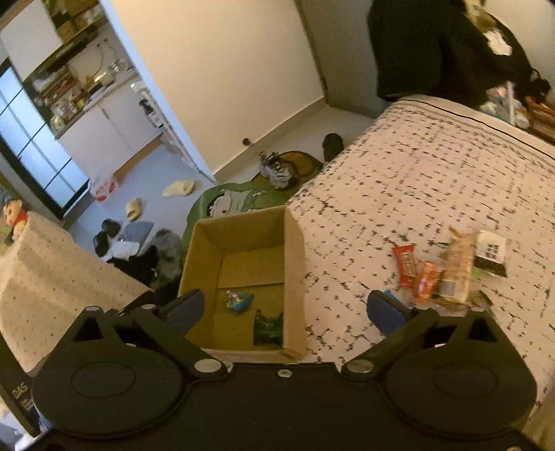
Can you see an orange wrapper? Return a boolean.
=> True
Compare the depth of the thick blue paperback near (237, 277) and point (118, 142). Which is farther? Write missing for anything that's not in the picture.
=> missing
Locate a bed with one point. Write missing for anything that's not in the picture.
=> missing
Work out how far point (83, 327) is from the camera's viewpoint.
=> About 6.2 centimetres
Range to point (345, 101)?
=> About 147.1 centimetres
